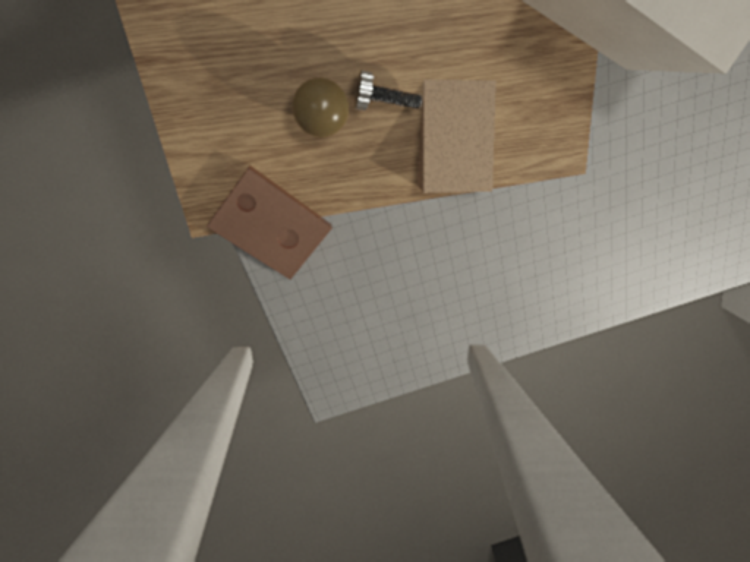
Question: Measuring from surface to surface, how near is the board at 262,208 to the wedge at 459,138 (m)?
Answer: 0.084 m

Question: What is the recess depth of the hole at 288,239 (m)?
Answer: 0.005 m

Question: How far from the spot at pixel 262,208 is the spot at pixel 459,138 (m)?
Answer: 0.175 m

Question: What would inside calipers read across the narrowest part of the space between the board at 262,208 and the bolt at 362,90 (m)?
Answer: 0.089 m

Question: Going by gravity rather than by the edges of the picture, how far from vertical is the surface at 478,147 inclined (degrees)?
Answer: 75 deg

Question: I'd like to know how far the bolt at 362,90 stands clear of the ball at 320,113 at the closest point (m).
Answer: 0.006 m

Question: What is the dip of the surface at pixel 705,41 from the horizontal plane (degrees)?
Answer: 0 deg

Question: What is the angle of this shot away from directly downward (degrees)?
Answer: 28 deg

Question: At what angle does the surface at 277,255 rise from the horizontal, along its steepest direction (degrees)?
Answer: 1 deg

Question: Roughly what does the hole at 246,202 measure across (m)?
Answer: 0.016 m

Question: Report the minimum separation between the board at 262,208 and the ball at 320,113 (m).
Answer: 0.052 m

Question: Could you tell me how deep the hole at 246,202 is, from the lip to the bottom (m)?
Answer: 0.008 m

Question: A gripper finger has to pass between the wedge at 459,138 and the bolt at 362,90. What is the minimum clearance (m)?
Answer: 0.007 m

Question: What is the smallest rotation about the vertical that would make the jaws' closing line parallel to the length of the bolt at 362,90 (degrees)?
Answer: 11 deg

